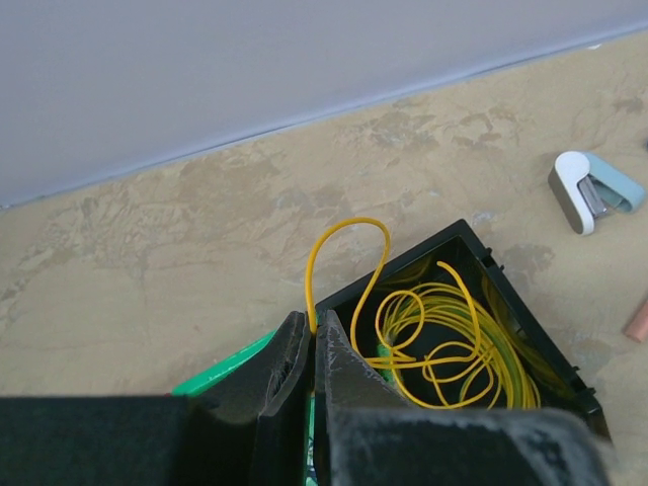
Less than 70 centimeters from the camera: is that where point (x=161, y=165) is? (Y/N) Y
whats closer to the camera point (x=548, y=23) or point (x=193, y=192) point (x=548, y=23)
What's the z-distance of point (x=565, y=319) from the camera (centimetres)? 33 centimeters
How much extra distance from the camera does point (x=348, y=129) have compared with point (x=573, y=349) (centimetres)? 11 centimeters
I'm checking: point (x=452, y=152) further than 20 centimeters from the camera? (Y/N) Y
Based on this photo, what's the distance between point (x=565, y=319) and point (x=452, y=152) (centimetres)? 17 centimeters
Point (x=193, y=192) and point (x=548, y=23): distance (centimetres)? 37 centimeters
In the actual world, point (x=348, y=129) is how far from point (x=161, y=165) (centimetres)? 21 centimeters
